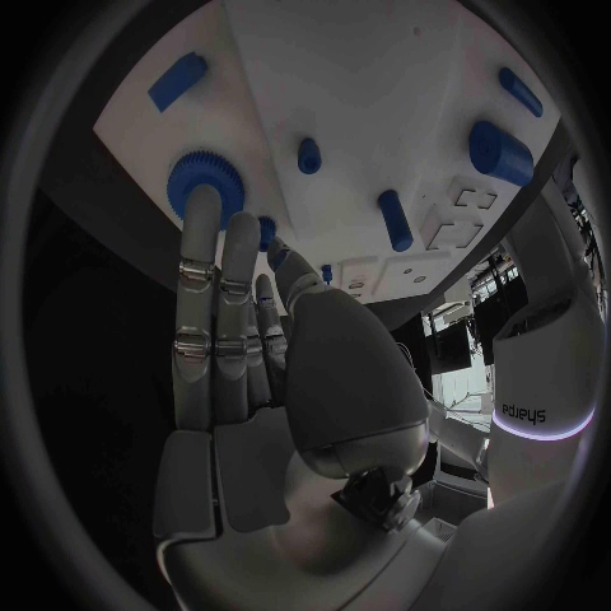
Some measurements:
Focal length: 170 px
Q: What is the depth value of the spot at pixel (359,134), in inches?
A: It's roughly 3.1 inches from the lens.
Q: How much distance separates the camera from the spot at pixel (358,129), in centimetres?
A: Approximately 7.5 centimetres.
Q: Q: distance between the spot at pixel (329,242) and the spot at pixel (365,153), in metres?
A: Best guess: 0.100 metres.
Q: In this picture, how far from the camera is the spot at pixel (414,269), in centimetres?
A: About 22.7 centimetres.
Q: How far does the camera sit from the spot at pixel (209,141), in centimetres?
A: Somewhere near 8.2 centimetres.
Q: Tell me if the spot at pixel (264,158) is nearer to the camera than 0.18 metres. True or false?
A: True
